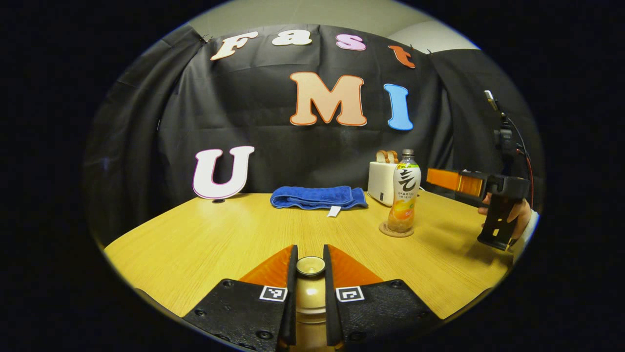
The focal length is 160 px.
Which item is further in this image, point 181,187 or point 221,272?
point 181,187

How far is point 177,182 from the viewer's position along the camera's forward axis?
559 millimetres

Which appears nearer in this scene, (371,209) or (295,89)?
(371,209)

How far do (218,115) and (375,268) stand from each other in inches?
34.26

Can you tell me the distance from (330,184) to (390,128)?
427 millimetres

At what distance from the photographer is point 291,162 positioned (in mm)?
675

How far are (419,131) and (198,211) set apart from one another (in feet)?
3.44

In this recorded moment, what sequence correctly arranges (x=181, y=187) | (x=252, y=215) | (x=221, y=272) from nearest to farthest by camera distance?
1. (x=221, y=272)
2. (x=252, y=215)
3. (x=181, y=187)

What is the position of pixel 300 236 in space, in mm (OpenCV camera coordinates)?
(-24, 139, 308)

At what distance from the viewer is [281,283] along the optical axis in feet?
0.27

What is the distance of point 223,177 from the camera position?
0.67 metres

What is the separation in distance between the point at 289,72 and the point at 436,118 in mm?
823

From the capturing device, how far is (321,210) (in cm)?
47.3

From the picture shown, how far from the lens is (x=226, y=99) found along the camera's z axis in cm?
60.2

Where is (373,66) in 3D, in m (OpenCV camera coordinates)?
(0.326, -0.675, 0.578)

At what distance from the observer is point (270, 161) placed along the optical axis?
0.67m

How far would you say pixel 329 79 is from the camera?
60.0 cm

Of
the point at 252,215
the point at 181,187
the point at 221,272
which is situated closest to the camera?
the point at 221,272

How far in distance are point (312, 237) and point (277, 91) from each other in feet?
2.24

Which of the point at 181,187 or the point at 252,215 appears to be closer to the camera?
the point at 252,215

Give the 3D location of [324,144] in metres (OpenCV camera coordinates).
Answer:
(0.056, -0.165, 0.664)

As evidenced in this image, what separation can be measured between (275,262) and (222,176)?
685 mm

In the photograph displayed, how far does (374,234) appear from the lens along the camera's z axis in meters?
0.30
